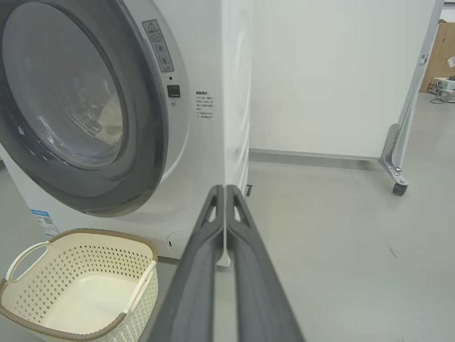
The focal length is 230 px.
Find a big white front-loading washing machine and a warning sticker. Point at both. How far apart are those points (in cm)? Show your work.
Big white front-loading washing machine: pixel (161, 49), depth ≈ 35.5 cm
Warning sticker: pixel (204, 105), depth ≈ 37.8 cm
Difference across the image ≈ 10.2 cm
Depth difference = 37.8 - 35.5 = 2.3 cm
Distance = √(difference across the image² + depth difference²) = √(10.2² + 2.3²) = 10.5 cm
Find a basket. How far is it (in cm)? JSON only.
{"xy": [81, 297], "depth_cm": 54.1}
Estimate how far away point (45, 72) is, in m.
0.474
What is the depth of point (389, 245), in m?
0.644
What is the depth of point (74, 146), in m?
0.512
